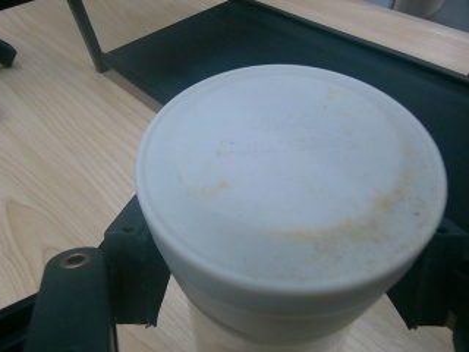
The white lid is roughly 6.2 cm across.
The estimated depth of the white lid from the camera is 6.5 cm.
